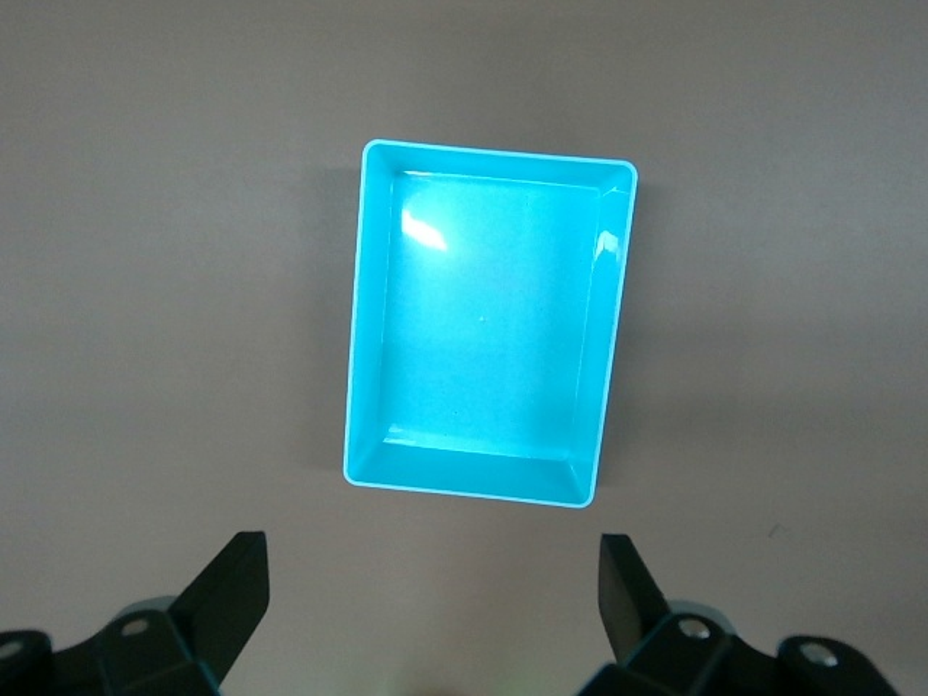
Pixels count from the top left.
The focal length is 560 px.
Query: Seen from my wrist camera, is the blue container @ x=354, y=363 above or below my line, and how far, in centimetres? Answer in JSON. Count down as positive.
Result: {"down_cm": -2.2}
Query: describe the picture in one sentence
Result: An empty, shiny bright blue rectangular tray sits on a plain grey surface, with two black gripper fingers reaching in from the bottom corners.
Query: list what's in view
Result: blue rectangular tray, two black gripper fingers, grey surface
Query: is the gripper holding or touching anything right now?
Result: No, the gripper is open and isn't holding or touching anything.
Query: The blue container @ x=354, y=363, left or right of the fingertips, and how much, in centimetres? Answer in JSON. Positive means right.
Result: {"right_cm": -9.8}
